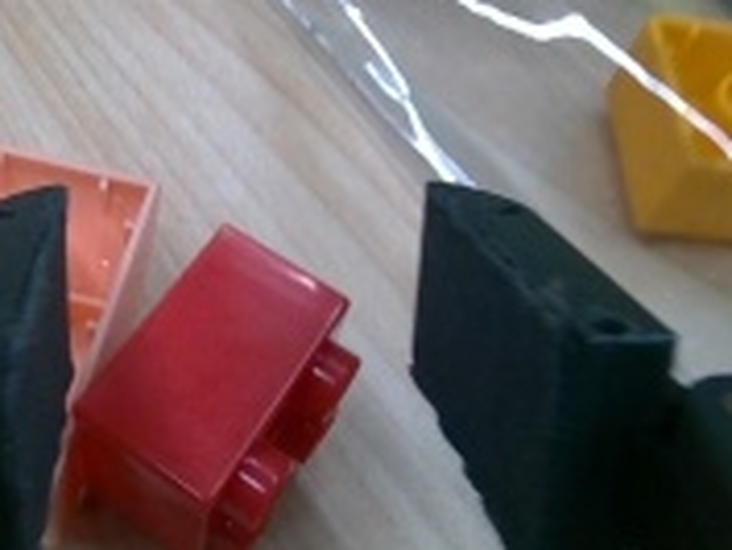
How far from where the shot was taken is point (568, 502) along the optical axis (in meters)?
0.078

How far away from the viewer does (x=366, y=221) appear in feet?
0.515

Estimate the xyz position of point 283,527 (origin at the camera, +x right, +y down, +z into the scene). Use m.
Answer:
(-0.012, 0.035, 0.130)

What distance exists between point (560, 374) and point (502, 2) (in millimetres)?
132

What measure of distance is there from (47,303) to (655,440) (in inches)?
1.98

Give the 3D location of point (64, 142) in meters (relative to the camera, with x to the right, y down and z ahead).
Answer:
(-0.053, -0.023, 0.153)

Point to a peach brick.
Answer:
(101, 250)

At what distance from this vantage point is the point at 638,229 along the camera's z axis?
16.7 centimetres

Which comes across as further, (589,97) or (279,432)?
(589,97)

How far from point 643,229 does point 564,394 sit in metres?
0.094

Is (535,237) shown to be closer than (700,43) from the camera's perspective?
Yes

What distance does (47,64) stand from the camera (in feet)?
0.528

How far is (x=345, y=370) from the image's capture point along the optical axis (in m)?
0.101

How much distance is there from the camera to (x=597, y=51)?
187 mm

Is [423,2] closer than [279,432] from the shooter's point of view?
No

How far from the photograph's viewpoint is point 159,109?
6.32 inches

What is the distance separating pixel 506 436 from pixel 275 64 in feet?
0.349

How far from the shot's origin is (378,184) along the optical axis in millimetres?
161

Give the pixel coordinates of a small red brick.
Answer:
(217, 386)
